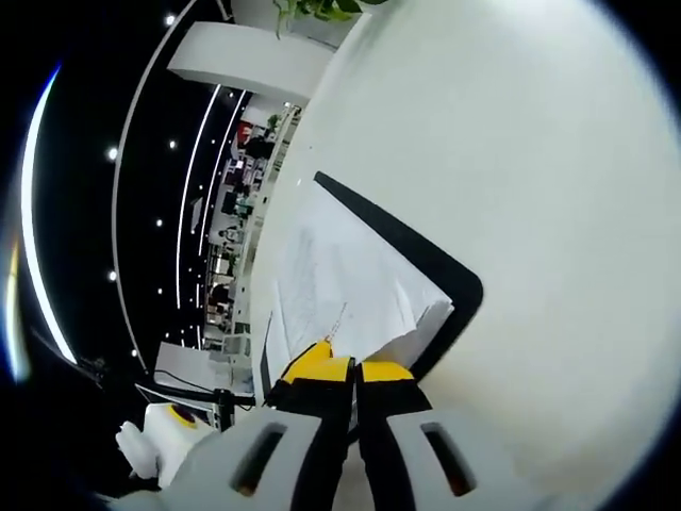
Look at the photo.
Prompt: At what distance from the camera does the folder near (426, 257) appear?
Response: 11.4 centimeters

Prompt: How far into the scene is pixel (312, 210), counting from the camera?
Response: 28.7 centimeters

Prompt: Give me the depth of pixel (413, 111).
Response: 14.5 centimeters

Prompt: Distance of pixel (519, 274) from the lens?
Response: 6.9 centimeters

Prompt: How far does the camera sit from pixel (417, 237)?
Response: 12.2 centimeters

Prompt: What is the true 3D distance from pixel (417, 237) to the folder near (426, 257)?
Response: 1.4 centimeters

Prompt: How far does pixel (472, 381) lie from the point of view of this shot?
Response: 7.5 centimeters

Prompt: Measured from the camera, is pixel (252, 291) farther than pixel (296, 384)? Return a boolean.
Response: true

